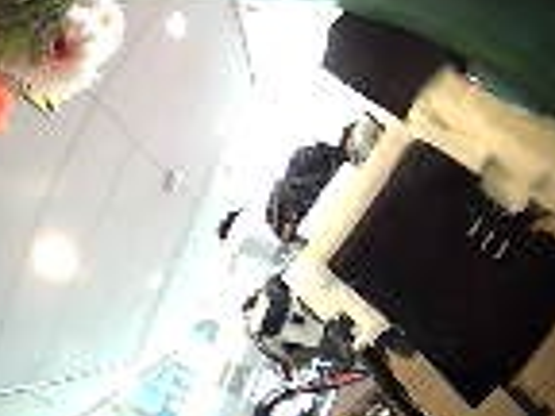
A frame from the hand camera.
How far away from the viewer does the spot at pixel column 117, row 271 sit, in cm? It's 243.1cm away.
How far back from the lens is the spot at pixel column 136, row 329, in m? Roughly 2.936m from the viewpoint.
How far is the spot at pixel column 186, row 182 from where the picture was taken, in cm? Approximately 336.1cm.
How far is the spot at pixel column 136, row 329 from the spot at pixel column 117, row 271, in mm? That's roughly 980mm.
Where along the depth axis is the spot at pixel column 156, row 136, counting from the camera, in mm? Depth: 2587mm.
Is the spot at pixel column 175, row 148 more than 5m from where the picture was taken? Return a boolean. False
